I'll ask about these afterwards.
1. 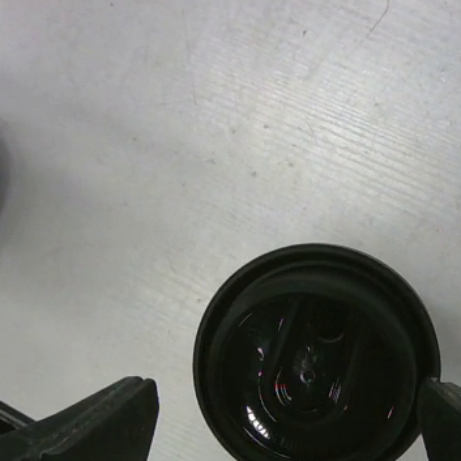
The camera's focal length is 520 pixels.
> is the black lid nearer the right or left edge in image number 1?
right
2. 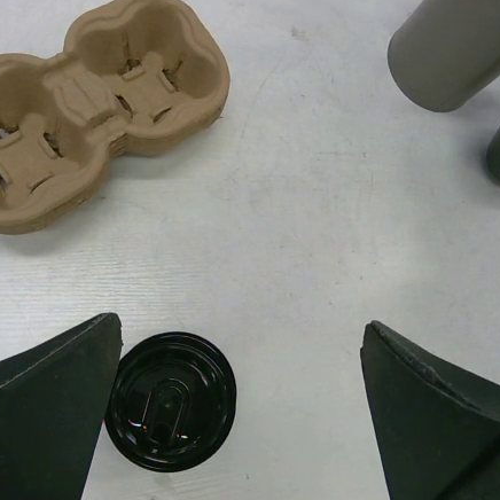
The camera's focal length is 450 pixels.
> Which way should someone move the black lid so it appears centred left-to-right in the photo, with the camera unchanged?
right
